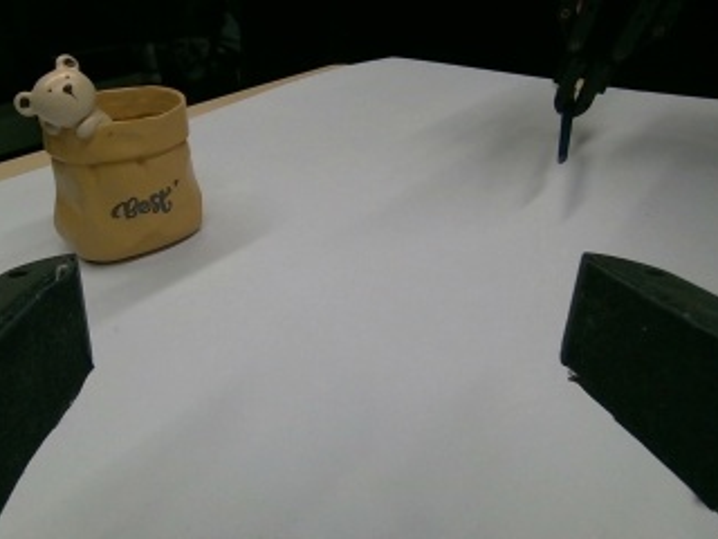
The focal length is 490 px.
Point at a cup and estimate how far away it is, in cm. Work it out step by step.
Position in the image: (124, 178)
Endpoints: (51, 172), (187, 125)
Apparent span = √((187 − 51)² + (172 − 125)²) = 144 px
Real span ≈ 7.4 cm
Distance = focal length × real span ÷ apparent span = 490 × 7.4 ÷ 144 = 25.2 cm
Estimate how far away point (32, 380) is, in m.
0.08
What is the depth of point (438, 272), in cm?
25.4
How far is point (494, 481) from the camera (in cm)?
15.8
